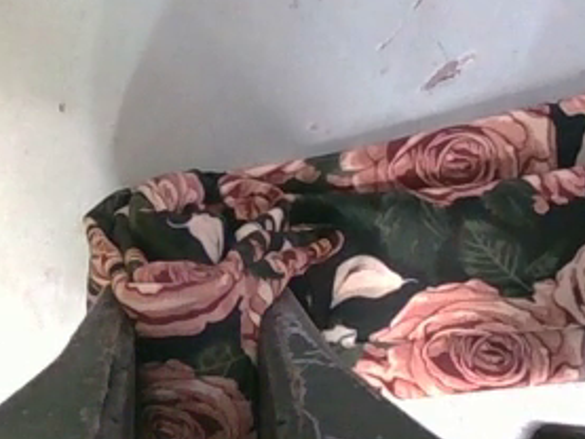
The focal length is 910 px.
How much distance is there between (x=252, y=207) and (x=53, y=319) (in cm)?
5.4

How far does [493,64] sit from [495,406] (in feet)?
0.243

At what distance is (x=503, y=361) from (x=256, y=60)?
0.254 ft

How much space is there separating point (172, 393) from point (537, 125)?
0.293 feet

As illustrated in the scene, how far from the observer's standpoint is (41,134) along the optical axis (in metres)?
0.177

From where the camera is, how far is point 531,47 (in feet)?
0.560

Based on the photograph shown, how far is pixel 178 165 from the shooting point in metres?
0.179

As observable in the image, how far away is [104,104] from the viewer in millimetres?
175

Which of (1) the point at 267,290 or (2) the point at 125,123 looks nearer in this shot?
(1) the point at 267,290

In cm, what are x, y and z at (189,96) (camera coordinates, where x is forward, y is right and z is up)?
(17.4, -2.0, 2.4)

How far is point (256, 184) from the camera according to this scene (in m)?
0.173

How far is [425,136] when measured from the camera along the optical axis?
17.2 centimetres

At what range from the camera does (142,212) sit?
13.4cm

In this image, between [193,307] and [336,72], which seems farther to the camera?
[336,72]

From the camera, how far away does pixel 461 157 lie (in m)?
0.173

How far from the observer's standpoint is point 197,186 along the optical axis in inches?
6.68

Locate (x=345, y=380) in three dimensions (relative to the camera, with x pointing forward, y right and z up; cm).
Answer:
(10.1, 0.6, -1.8)

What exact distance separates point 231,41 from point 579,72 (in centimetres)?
6.5

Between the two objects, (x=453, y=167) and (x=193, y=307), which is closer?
(x=193, y=307)

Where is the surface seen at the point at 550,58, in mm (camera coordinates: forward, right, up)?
(171, 47, 30)

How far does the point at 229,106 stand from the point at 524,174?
0.057 metres
